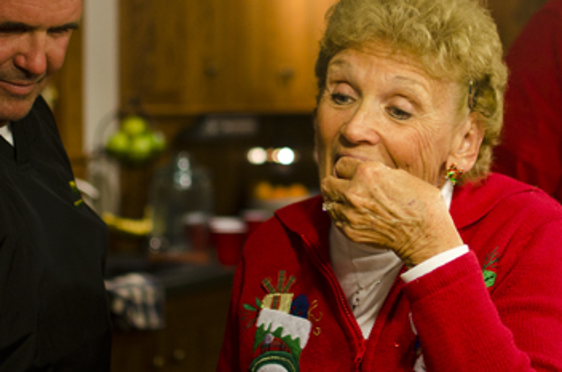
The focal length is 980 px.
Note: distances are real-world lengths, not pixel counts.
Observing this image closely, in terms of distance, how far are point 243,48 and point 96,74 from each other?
2.36 feet

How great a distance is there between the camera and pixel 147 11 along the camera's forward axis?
4383 mm

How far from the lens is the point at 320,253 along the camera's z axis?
4.20 feet

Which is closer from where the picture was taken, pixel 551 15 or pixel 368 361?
pixel 368 361

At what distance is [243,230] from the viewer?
363 centimetres

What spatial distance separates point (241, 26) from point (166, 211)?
1.07m

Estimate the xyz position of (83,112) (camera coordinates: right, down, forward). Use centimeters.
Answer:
(-85, -32, 428)

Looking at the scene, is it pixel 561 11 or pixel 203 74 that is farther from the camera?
pixel 203 74

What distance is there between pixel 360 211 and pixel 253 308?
27 centimetres

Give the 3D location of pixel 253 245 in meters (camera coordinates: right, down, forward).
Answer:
(-0.04, 0.08, 1.37)

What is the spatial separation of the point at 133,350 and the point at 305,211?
76.7 inches

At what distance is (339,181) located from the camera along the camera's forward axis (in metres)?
1.12

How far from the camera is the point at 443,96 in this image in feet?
3.91

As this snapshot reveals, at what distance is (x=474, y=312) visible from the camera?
1.05 m

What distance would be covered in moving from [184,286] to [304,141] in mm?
2056

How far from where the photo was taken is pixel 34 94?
3.97 feet

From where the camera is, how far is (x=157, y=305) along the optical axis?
10.2ft

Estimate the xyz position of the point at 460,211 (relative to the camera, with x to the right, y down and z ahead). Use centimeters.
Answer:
(22, 3, 123)

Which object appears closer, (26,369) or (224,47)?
(26,369)

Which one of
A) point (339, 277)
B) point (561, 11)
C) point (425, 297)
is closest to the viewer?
point (425, 297)

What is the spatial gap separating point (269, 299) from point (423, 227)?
0.97 ft

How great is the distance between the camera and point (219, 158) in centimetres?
478

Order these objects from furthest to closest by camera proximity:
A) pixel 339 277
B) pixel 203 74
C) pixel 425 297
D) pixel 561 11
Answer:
pixel 203 74 > pixel 561 11 > pixel 339 277 > pixel 425 297
